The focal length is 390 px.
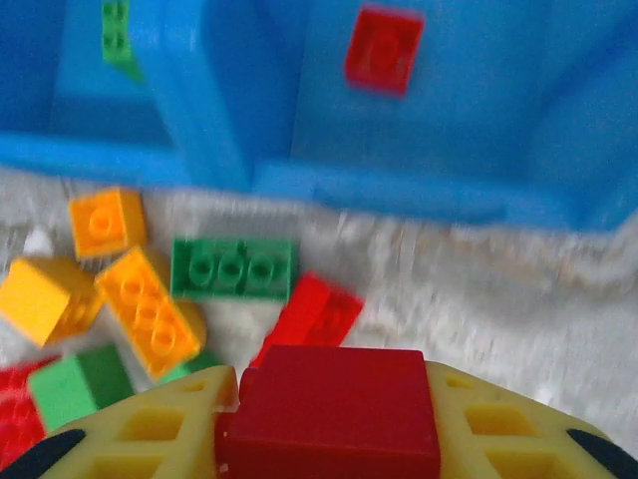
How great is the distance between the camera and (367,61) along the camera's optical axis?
0.20 metres

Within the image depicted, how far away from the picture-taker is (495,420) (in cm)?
6.5

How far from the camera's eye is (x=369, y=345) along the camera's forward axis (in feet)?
0.69

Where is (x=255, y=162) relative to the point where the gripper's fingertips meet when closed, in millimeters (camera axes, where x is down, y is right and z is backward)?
(-68, -28, -68)

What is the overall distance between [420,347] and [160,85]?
16.9 cm

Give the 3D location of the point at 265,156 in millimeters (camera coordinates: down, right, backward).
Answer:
(-37, -24, -174)

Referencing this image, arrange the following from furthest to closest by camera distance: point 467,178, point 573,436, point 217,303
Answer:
point 217,303 > point 467,178 > point 573,436

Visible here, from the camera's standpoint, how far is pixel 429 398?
0.222 feet

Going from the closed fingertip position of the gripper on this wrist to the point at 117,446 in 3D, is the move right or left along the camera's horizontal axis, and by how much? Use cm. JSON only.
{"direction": "left", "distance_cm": 3.3}

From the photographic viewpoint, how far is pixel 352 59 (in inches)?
7.62

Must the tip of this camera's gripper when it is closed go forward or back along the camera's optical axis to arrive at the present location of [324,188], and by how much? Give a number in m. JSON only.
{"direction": "forward", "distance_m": 0.065}

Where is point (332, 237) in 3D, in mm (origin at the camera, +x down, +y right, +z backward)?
(-2, 7, -213)

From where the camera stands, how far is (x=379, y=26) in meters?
0.19

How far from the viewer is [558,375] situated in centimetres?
19.4

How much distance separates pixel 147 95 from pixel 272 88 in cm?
9.9

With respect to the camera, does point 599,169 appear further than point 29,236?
No

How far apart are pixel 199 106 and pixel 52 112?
16.5 cm

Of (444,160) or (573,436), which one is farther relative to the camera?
(444,160)

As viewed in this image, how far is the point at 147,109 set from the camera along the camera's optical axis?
8.98 inches

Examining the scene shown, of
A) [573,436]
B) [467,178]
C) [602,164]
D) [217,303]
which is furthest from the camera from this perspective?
[217,303]

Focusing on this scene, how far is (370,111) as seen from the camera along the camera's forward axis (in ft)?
0.69

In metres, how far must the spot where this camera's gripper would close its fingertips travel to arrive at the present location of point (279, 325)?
0.10

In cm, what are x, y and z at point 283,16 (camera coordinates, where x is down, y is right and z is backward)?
(-10.2, -1.7, -17.6)

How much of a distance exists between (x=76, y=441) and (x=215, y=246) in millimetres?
147

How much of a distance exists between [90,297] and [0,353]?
83mm

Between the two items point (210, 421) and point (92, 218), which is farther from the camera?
point (92, 218)

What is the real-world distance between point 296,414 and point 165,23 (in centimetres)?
11.0
